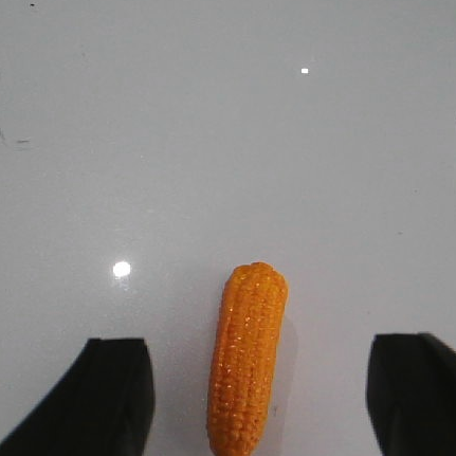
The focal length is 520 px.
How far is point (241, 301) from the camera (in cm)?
35.7
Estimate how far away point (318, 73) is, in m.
0.567
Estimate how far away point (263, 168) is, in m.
0.483
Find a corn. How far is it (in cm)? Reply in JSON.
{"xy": [248, 363], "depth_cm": 33.2}
